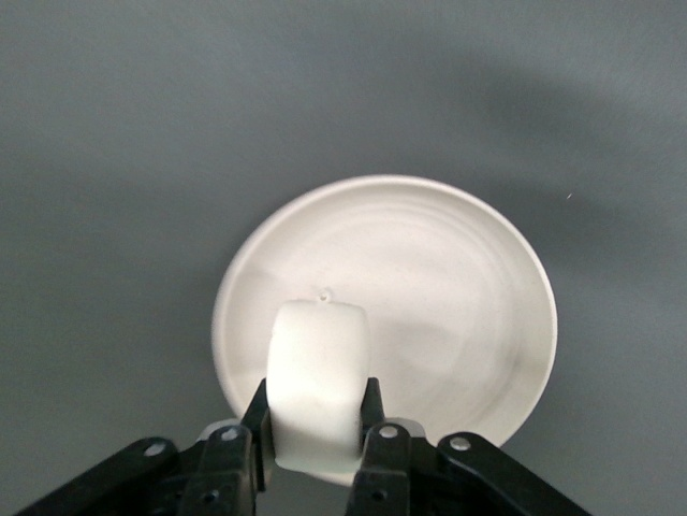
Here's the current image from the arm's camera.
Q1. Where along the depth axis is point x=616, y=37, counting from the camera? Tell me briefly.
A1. Depth: 0.227 meters.

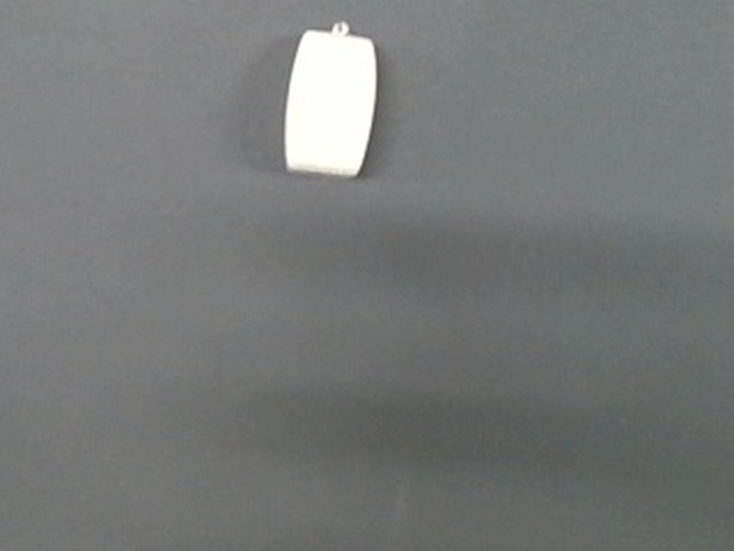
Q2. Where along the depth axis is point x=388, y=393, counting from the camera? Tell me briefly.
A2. Depth: 0.473 meters.

